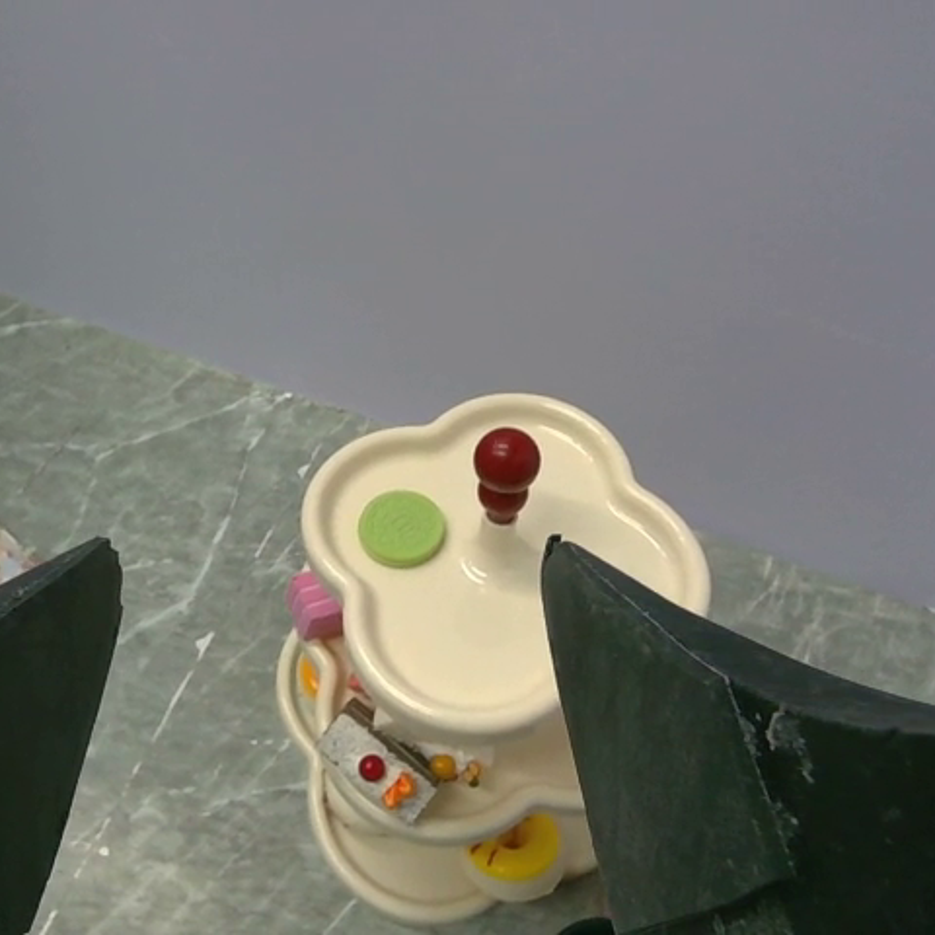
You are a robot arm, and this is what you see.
### I need to know whether the green disc near x=402, y=521 is less than 0.18 m from the hand's fingertips.
(A) No
(B) Yes
A

